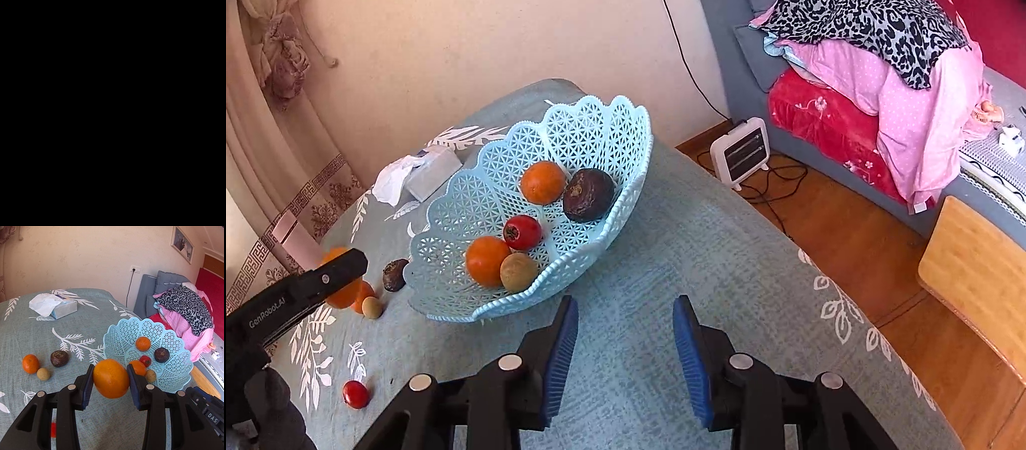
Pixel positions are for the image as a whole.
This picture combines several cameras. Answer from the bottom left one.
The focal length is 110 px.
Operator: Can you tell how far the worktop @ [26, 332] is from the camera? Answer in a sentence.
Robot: The estimated depth of the worktop @ [26, 332] from the camera is 0.232 m.
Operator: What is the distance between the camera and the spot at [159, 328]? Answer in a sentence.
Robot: The spot at [159, 328] lies at roughly 0.286 m from the camera.
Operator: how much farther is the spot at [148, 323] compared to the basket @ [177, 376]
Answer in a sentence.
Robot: The spot at [148, 323] sits deeper in the scene than the basket @ [177, 376], by 0.097 m.
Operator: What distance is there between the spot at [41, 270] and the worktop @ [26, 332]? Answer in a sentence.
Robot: The real-world distance between the spot at [41, 270] and the worktop @ [26, 332] is approximately 0.851 m.
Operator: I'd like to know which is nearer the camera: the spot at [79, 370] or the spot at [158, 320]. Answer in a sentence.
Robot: Looking at the spot at [79, 370] and the spot at [158, 320], what sits nearer the lens is the spot at [79, 370].
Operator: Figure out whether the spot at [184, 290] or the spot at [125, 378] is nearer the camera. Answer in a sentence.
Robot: Of the spot at [125, 378] and the spot at [184, 290], nearest the camera position is the spot at [125, 378].
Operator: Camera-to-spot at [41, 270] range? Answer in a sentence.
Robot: Seen from the camera, the spot at [41, 270] lies at a depth of 0.672 m.
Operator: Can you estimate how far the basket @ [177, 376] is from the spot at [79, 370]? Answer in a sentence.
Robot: The spot at [79, 370] and the basket @ [177, 376] sit about 0.214 m from each other.
